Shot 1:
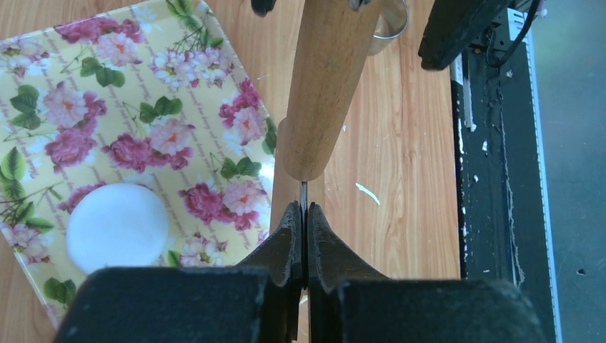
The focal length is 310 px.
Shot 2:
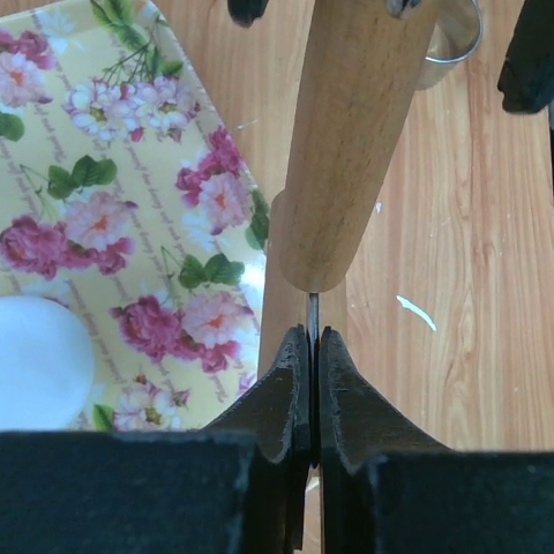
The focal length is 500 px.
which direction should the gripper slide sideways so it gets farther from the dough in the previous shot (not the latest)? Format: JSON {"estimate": "right"}
